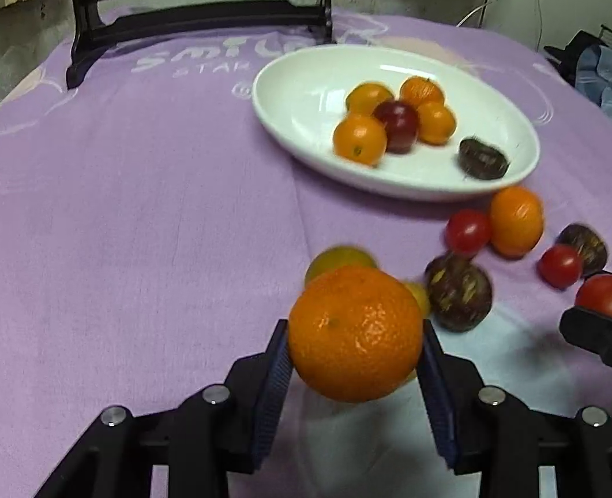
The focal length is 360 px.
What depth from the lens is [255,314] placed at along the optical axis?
179mm

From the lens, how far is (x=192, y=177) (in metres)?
0.239

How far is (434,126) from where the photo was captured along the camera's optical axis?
259 millimetres

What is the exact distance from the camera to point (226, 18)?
15.51 inches

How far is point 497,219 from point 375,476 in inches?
6.42

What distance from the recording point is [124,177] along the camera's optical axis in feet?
0.775

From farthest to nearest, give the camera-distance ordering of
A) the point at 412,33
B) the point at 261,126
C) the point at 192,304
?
the point at 412,33
the point at 261,126
the point at 192,304

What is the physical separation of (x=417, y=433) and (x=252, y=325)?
9.6 centimetres

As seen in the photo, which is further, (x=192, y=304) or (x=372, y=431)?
(x=192, y=304)

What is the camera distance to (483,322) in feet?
0.592

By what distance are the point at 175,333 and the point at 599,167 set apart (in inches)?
16.77

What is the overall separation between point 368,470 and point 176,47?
0.491 metres

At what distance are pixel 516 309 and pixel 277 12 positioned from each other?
0.446m

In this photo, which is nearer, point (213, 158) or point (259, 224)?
point (259, 224)

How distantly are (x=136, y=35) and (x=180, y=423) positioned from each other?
502 millimetres

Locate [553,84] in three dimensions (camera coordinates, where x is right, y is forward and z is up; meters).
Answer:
(0.374, 0.405, 0.256)

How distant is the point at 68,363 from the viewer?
150 millimetres

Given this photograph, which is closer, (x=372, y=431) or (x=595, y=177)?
(x=372, y=431)

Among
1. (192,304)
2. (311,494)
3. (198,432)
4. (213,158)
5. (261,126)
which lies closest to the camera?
(198,432)

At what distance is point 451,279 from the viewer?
166mm

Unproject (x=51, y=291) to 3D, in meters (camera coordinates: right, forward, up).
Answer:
(-0.156, 0.174, -0.027)

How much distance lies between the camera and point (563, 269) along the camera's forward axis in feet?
0.595

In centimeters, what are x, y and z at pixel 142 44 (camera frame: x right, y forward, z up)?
(-24.9, 41.4, 29.0)
